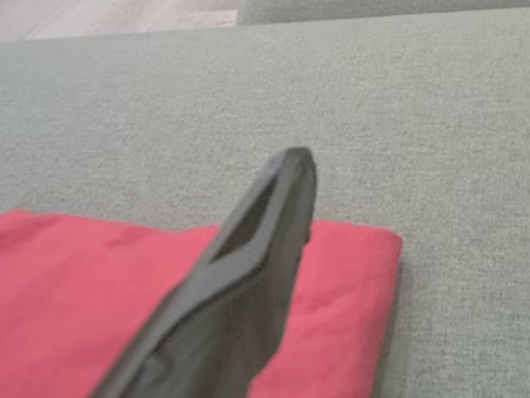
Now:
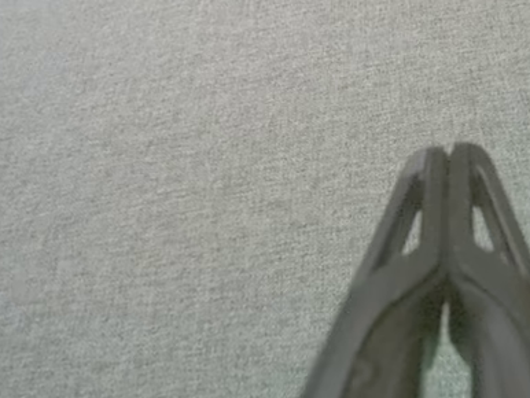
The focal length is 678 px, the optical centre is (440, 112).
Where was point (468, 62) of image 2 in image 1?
out of view
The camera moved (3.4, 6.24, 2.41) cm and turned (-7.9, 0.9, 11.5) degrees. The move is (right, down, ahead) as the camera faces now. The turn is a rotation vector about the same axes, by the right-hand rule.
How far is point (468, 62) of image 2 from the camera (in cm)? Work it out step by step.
Same point in image 1: out of view, so can't triangulate
Estimated depth ~ 20.7 cm
